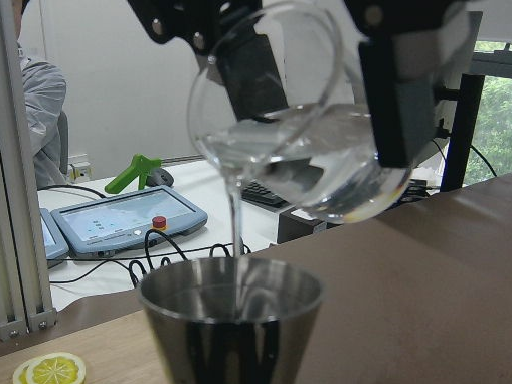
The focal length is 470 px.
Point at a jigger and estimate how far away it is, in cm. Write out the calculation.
Position in the image: (254, 297)
Opposite edges: (158, 349), (303, 349)
Apparent size = 303 − 158 = 145 px
Real size ≈ 4.5 cm
Depth = focal length × real size ÷ apparent size = 470 × 4.5 ÷ 145 = 14.6 cm
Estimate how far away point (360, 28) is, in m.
0.144
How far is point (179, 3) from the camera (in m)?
0.202
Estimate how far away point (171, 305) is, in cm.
15.7
